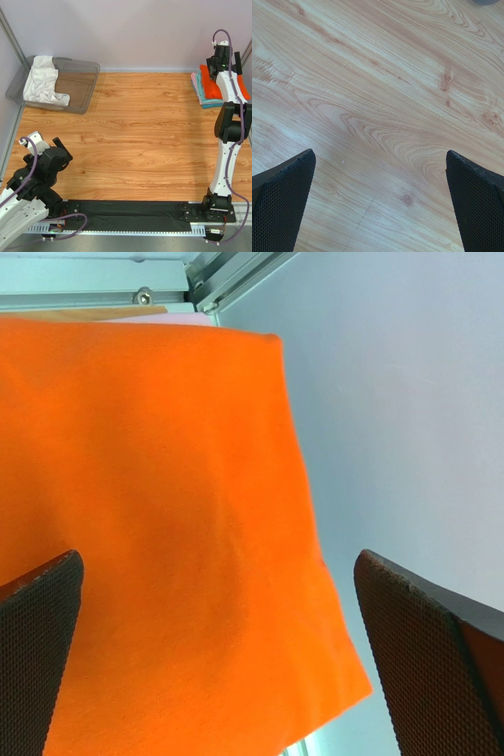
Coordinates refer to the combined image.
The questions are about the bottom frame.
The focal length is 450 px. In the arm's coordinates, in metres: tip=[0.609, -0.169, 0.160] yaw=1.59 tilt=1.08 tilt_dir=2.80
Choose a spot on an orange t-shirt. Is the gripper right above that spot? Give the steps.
Orange t-shirt: pixel (44, 451)
Where the gripper would land: (158, 551)
Offset right in the image ≈ -0.045 m
Offset up in the image ≈ 0.039 m
Image right, in the arm's axes = (cos(yaw), sin(yaw)) = (cos(1.59), sin(1.59)) = (-0.019, 1.000)
Image up, in the arm's axes = (-sin(yaw), cos(yaw)) = (-1.000, -0.019)
Move = offset right × image right + offset up × image up = -0.045 × (-0.019, 1.000) + 0.039 × (-1.000, -0.019) = (-0.038, -0.046) m
Target = tip + move = (0.609, -0.169) + (-0.038, -0.046) = (0.571, -0.215) m
Length of the move = √((-0.038)² + (-0.046)²) = 0.060 m
Lined up (within 0.02 m)? 0.060 ≥ 0.02, so no
